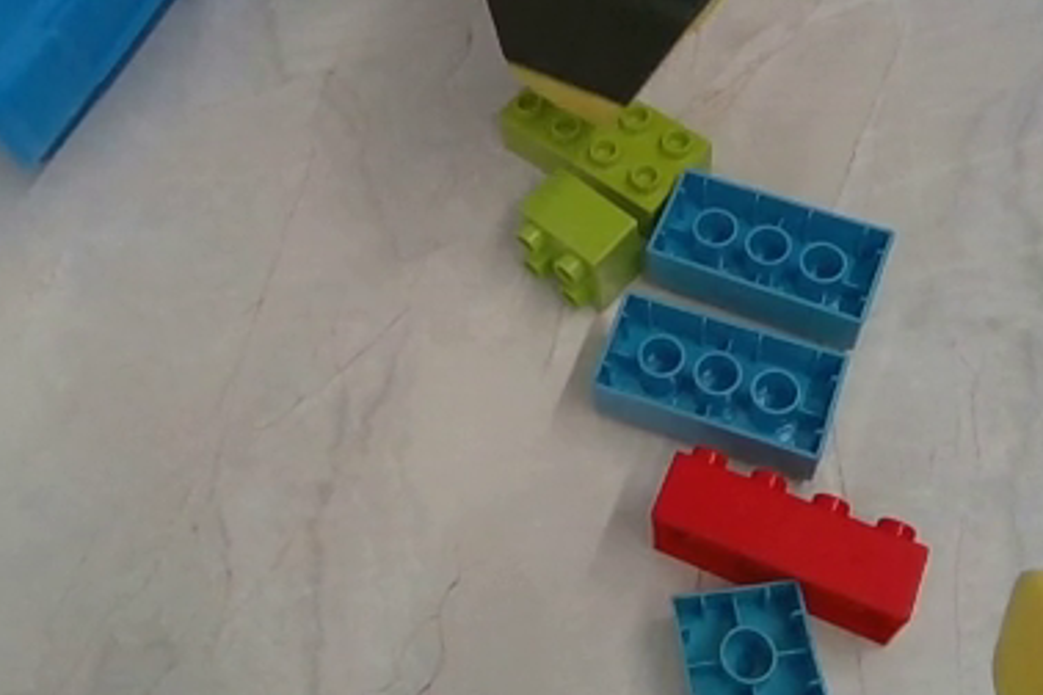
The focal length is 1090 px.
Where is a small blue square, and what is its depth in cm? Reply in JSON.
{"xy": [751, 655], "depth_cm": 26.5}
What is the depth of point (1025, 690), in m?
0.090
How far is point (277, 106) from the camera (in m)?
0.404
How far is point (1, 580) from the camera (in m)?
0.327
